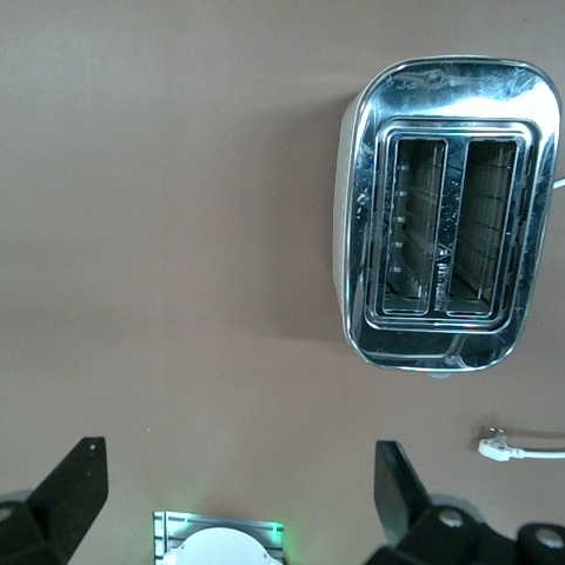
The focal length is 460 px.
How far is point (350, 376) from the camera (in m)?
0.594
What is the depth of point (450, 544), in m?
0.095
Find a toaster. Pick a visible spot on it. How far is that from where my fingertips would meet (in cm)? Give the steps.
Where the fingertips would meet: pixel (244, 450), depth ≈ 16.4 cm
Toaster: pixel (446, 213), depth ≈ 34.8 cm
Ahead = object depth - fingertip depth = 34.8 - 16.4 = 18.4 cm
Right of the fingertips ≈ 14.2 cm
Down from the fingertips ≈ -11.4 cm
Total distance = sqrt(ahead^2 + right^2 + down^2) = sqrt(18.4^2 + 14.2^2 + (-11.4)^2) = 25.9 cm
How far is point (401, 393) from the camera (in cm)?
59.6
